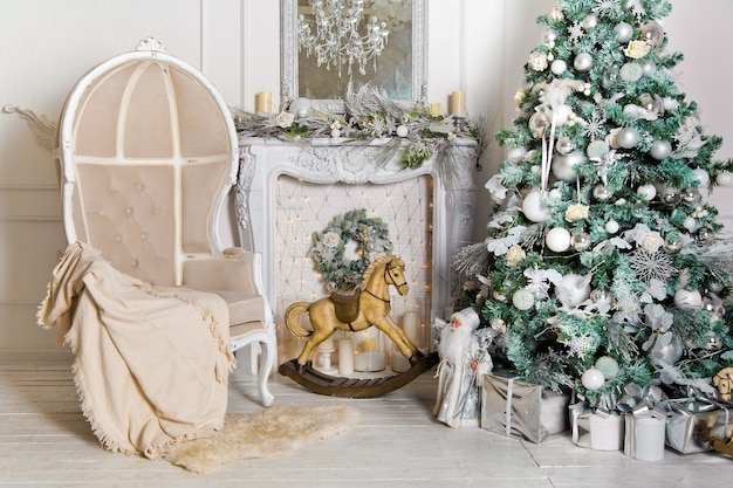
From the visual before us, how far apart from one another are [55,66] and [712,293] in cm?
352

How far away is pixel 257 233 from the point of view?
4.07 m

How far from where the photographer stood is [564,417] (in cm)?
309

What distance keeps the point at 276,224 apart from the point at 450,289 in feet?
3.39

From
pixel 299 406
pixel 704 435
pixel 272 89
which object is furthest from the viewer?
pixel 272 89

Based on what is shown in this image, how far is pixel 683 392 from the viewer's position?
115 inches

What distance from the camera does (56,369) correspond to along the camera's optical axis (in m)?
4.17

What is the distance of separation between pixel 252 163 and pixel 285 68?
59cm

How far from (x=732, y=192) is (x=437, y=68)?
169 cm

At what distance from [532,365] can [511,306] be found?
0.26 m

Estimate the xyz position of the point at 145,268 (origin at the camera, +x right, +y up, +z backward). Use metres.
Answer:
(-1.08, -0.12, -3.72)

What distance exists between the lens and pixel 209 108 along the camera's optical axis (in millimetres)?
3762

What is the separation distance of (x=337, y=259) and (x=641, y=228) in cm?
178

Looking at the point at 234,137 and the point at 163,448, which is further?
the point at 234,137

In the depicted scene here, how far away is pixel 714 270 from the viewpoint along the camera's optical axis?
290cm

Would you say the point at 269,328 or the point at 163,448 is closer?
the point at 163,448

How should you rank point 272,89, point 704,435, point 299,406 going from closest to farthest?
point 704,435 < point 299,406 < point 272,89

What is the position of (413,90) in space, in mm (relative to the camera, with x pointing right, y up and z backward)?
(263, 852, -4203)

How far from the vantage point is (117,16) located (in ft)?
13.8

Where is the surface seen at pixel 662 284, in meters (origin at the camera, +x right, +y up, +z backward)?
(1.13, -0.16, -2.90)

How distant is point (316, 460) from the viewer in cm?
281

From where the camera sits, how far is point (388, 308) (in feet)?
12.5

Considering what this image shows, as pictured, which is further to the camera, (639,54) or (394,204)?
(394,204)
